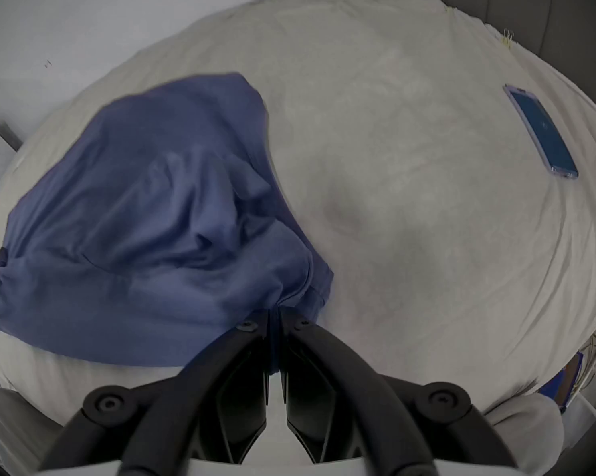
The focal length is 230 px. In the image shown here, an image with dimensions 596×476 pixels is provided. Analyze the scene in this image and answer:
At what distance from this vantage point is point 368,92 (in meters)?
0.20

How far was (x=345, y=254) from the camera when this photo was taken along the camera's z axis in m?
0.15

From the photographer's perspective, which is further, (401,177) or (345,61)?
(345,61)

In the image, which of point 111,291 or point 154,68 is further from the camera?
point 154,68

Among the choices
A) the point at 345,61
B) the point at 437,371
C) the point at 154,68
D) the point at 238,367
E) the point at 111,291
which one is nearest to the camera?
the point at 238,367

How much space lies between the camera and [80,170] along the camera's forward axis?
20.4cm

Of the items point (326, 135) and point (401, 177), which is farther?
point (326, 135)

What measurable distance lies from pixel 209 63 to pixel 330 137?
11.60 inches

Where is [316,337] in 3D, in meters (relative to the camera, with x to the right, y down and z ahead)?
(0.007, 0.037, 0.080)

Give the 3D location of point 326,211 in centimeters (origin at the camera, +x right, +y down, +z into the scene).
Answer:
(2.1, -1.9, 16.2)

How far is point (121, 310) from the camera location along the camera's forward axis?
0.473ft

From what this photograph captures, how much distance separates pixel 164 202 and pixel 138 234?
3.6 cm

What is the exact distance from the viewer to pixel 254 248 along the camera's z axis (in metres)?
0.14

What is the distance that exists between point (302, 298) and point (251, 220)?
0.07 m

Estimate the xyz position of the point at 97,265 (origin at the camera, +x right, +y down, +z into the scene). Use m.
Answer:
(-0.187, 0.033, 0.159)

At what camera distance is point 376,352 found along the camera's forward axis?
12.5 centimetres

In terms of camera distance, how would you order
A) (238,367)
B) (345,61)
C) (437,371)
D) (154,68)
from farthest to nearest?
(154,68) > (345,61) > (437,371) > (238,367)

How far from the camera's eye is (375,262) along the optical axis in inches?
5.70

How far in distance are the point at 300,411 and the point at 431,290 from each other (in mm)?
107

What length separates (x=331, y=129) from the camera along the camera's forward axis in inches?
7.48

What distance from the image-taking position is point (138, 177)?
7.44 inches

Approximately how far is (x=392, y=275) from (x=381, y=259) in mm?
13

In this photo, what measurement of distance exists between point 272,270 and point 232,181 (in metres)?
0.08
